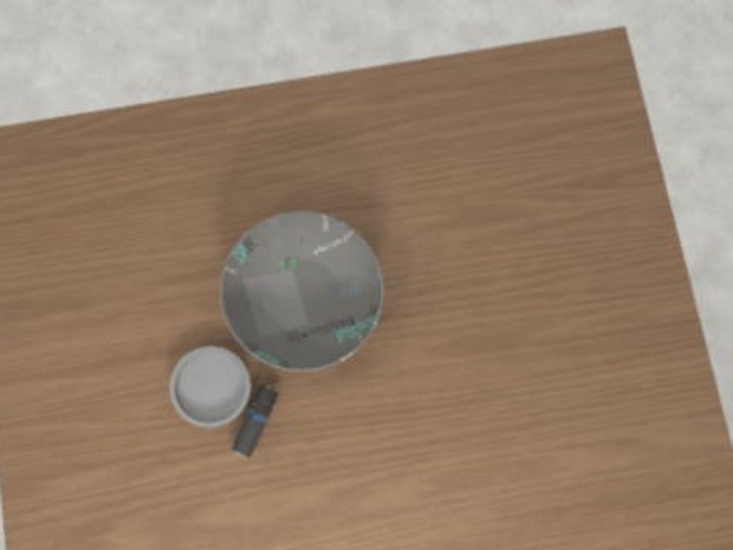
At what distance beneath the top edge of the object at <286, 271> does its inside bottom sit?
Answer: roughly 5 centimeters
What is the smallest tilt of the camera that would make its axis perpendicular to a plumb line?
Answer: roughly 77°
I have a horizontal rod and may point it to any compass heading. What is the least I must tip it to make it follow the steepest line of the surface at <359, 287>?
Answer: roughly 39°
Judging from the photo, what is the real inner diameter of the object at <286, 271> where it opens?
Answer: roughly 15 centimeters
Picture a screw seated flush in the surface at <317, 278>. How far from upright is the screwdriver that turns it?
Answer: roughly 0°
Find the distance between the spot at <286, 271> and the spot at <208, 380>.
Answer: roughly 14 centimeters
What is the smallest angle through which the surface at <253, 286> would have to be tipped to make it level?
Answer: roughly 33°
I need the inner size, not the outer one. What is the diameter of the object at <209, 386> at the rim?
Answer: roughly 7 centimeters
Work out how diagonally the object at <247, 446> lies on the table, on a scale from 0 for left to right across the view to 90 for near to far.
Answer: roughly 67°
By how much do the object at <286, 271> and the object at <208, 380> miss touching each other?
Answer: roughly 2 centimeters
